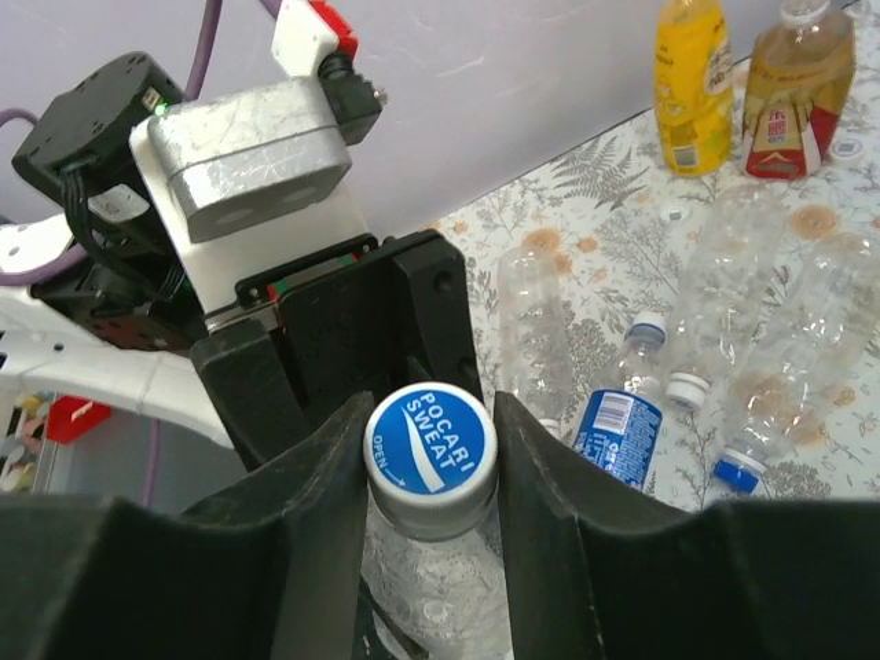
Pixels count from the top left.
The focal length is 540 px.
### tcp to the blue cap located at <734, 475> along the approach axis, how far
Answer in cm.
roughly 9.9cm

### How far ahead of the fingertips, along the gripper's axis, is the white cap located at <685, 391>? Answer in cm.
roughly 16.5cm

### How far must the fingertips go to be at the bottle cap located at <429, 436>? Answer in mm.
roughly 32mm

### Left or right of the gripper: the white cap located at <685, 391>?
right

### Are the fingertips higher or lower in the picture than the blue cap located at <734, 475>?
higher

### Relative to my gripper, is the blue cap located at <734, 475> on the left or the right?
right

